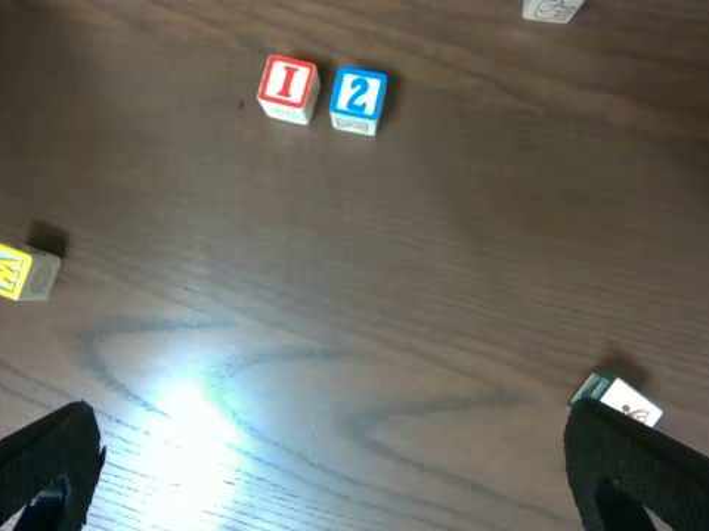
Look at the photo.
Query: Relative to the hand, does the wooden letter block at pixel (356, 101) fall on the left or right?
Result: right
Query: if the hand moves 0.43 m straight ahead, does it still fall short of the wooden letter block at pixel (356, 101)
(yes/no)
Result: no
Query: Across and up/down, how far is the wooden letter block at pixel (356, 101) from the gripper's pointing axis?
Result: 0.017 m right and 0.041 m up
